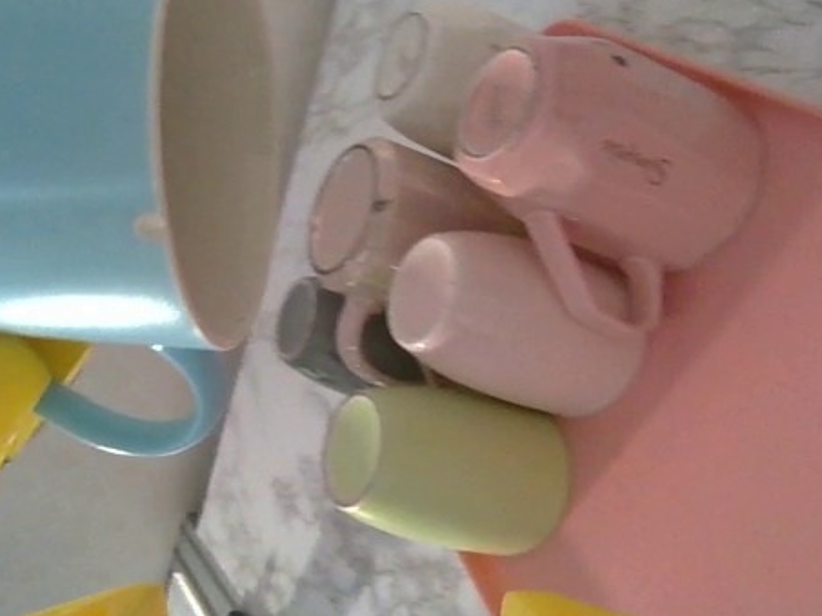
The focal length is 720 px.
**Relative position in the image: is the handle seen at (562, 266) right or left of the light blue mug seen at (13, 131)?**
right

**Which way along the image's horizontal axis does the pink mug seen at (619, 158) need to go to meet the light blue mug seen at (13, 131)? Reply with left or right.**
left

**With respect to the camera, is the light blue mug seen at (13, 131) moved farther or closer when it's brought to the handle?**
farther

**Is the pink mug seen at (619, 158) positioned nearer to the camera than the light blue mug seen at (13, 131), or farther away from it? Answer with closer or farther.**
farther

